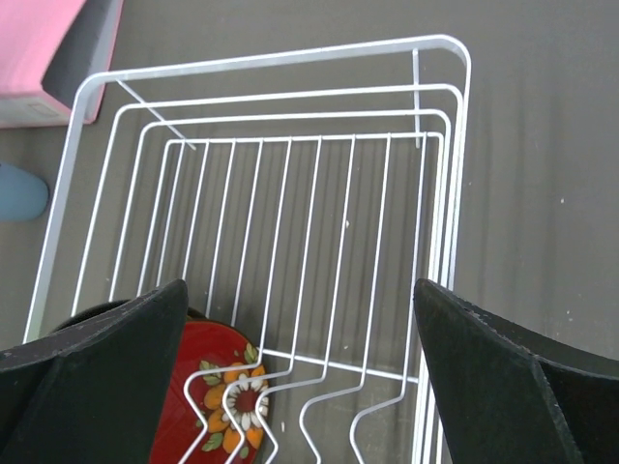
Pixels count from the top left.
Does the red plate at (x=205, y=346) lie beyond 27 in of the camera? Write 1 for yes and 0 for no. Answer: 0
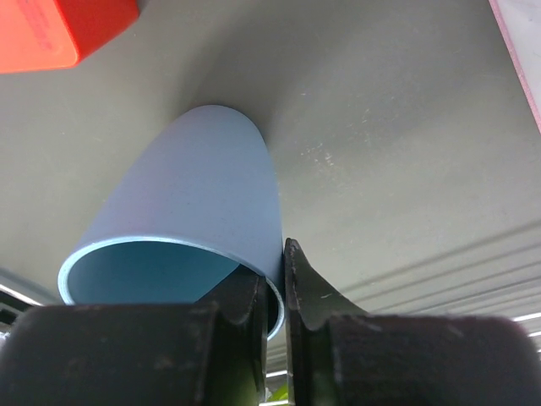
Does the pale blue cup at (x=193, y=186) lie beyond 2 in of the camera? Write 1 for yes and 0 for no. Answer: 1
